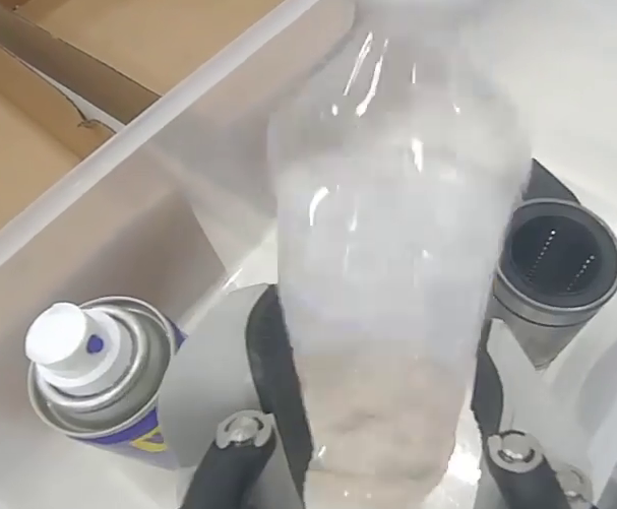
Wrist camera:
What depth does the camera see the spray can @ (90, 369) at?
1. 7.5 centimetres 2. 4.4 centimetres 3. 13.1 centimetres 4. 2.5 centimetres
3
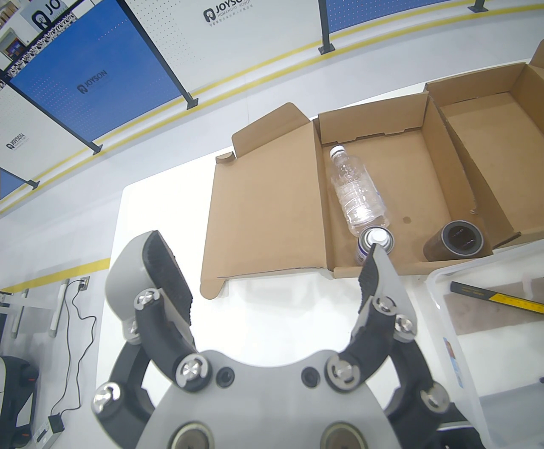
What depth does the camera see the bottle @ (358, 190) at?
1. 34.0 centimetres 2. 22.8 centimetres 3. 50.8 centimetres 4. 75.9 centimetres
1
